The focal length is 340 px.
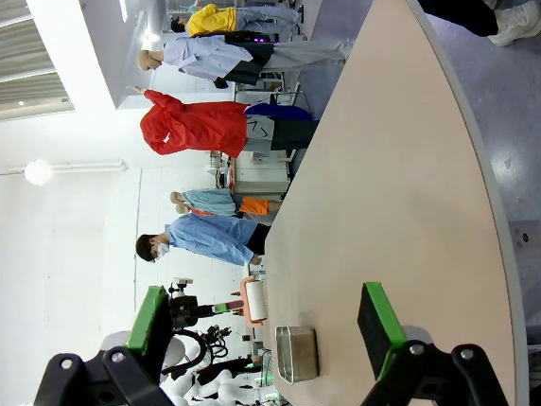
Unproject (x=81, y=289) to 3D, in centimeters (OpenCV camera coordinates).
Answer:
(-258.5, 118.0, 411.6)

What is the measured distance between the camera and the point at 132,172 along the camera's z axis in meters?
4.93

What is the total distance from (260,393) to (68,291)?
11.098ft

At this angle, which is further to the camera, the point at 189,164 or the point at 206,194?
the point at 189,164

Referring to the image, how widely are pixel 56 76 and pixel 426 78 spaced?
518.3 cm

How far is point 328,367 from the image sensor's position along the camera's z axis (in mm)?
572

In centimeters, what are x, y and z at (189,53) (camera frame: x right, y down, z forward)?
(-55.8, -102.9, 217.0)

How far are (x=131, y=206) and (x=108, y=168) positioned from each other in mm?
776

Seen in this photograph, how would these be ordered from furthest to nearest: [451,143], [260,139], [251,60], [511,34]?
[260,139]
[251,60]
[511,34]
[451,143]

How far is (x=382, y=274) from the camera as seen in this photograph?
388mm

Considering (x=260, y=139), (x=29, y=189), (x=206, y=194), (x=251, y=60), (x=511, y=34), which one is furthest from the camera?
(x=29, y=189)

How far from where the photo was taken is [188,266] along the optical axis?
448.2 centimetres

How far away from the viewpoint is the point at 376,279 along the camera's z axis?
40.2cm

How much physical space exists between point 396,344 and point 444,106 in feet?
0.78

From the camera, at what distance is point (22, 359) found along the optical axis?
350.8 centimetres

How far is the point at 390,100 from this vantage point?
0.36 metres

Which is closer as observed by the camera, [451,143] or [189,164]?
[451,143]

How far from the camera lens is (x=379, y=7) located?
35.7cm

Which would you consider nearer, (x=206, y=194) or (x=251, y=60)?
(x=251, y=60)

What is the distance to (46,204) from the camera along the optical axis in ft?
14.64

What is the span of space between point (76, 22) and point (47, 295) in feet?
11.61

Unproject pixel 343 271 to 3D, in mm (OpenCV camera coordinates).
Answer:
(114, 106, 517)

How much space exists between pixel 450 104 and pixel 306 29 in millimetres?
3852
